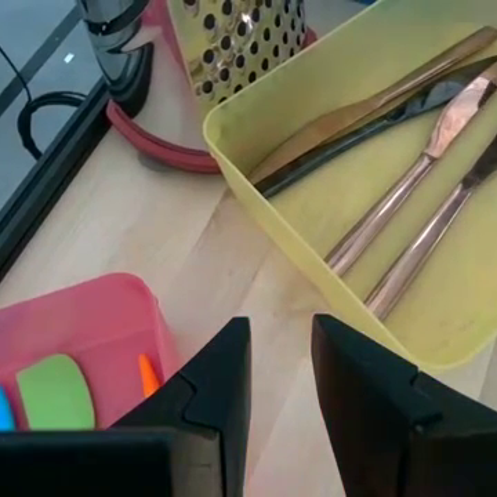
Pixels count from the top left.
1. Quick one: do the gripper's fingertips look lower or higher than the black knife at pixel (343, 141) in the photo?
lower
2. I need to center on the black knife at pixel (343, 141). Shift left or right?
right
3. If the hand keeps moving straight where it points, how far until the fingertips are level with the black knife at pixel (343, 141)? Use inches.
8.8 in
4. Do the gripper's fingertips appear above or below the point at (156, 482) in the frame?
above
